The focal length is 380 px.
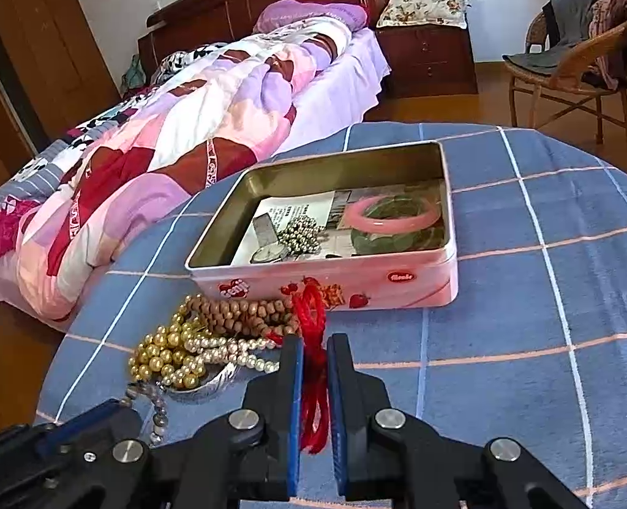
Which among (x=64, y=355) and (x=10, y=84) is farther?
(x=10, y=84)

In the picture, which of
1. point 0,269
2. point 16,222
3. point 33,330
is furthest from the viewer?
point 33,330

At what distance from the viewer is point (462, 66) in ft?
5.78

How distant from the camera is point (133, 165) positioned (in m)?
0.87

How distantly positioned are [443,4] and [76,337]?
6.931ft

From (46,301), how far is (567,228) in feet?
3.35

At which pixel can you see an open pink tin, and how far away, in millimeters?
(338, 281), 242 millimeters

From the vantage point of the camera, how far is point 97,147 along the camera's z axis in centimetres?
99.2

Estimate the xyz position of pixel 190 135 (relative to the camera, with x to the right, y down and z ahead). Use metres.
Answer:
(-0.312, -0.300, 0.883)

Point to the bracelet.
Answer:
(156,417)

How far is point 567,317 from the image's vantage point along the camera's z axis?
193mm

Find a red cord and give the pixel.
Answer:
(313, 315)

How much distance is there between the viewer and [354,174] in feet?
1.16

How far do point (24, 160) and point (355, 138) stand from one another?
2913 mm

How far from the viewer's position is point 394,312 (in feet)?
0.81

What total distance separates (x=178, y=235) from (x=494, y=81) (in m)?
2.23

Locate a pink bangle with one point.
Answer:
(395, 215)

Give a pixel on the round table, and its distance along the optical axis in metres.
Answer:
(581, 315), 0.188 metres

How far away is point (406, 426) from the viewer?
0.234ft

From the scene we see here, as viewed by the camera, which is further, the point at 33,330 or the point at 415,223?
the point at 33,330

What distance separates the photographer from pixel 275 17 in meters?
1.84

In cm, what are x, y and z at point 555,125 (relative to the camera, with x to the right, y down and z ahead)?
(108.3, -56.9, 135.6)
